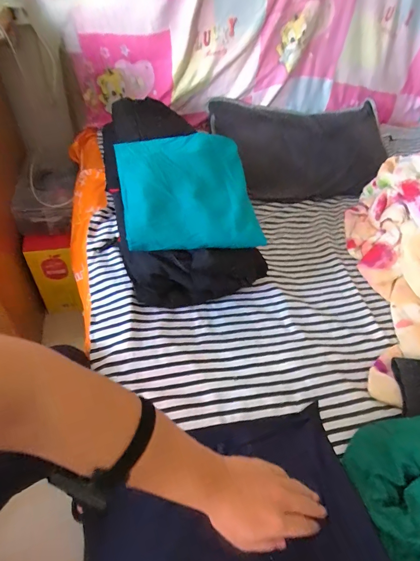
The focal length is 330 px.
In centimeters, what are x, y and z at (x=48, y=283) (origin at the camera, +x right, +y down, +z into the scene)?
(-49.9, 0.8, 102.1)

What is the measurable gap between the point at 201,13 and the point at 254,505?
1126 mm

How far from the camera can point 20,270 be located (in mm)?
985

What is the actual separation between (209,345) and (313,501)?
11.31 inches

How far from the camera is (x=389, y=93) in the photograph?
47.63 inches

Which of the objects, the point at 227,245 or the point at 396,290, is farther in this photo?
the point at 396,290

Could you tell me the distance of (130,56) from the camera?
3.099ft

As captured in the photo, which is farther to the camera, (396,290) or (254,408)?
(396,290)

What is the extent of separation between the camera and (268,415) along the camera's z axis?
56.0 cm

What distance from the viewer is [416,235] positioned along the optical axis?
0.801m

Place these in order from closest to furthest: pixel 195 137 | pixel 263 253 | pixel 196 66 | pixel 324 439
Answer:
pixel 324 439 → pixel 195 137 → pixel 263 253 → pixel 196 66

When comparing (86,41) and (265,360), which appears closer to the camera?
(265,360)

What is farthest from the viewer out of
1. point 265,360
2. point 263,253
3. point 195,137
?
point 263,253

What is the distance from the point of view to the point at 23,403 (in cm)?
27.2

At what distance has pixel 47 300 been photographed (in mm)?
1037

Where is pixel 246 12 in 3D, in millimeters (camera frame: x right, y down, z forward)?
(106, -769, 951)

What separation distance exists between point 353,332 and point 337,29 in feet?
3.157

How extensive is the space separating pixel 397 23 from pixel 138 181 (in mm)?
1029

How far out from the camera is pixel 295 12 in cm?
95.8

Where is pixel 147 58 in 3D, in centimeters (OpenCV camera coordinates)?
(-18.9, -66.6, 99.2)

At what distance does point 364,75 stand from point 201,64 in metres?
0.580

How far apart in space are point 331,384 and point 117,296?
1.448 ft

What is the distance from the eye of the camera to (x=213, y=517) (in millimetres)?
367
